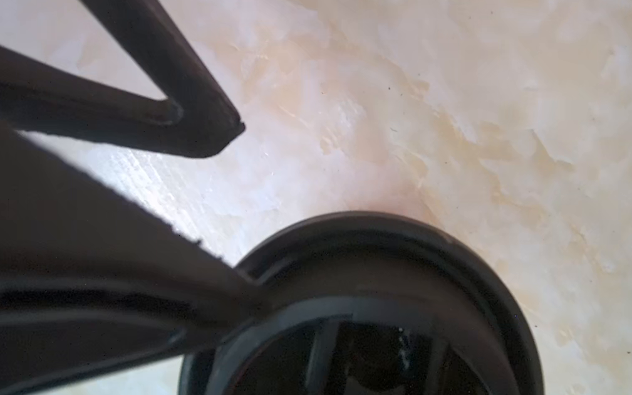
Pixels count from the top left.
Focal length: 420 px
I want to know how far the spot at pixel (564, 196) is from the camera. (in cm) 19.5 cm
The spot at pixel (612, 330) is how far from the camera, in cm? 19.8 cm
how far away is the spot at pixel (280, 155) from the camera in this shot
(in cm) 20.9 cm
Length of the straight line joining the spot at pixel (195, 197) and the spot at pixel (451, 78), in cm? 13.6 cm
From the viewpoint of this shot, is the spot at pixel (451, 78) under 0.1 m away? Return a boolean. False
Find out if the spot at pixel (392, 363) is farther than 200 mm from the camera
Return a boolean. False
